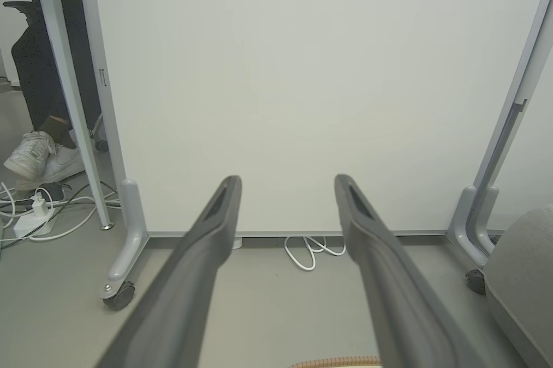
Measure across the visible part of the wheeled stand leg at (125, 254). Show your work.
Actual size ~ 28.5 cm
Edge pixels: (115, 308), (138, 189)
Size in the image = sqrt((138 - 115)**2 + (308 - 189)**2) = 121 px
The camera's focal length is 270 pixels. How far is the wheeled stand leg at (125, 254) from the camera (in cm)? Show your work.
Depth = focal length * actual size / size in the image = 270 * 28.5 / 121 = 63.6 cm
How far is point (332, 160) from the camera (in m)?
0.712
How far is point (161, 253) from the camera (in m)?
0.784
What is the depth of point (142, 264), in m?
0.739
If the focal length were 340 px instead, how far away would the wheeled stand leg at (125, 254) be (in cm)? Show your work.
Depth = focal length * actual size / size in the image = 340 * 28.5 / 121 = 80.1 cm
